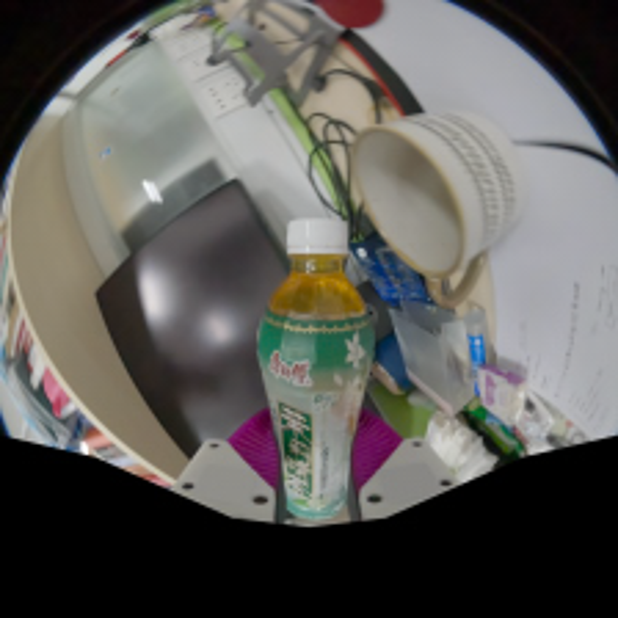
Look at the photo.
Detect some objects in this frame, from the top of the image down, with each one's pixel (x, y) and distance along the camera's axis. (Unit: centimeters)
white ceramic mug: [442, 188]; 14.2 cm
blue snack packet: [387, 271]; 30.0 cm

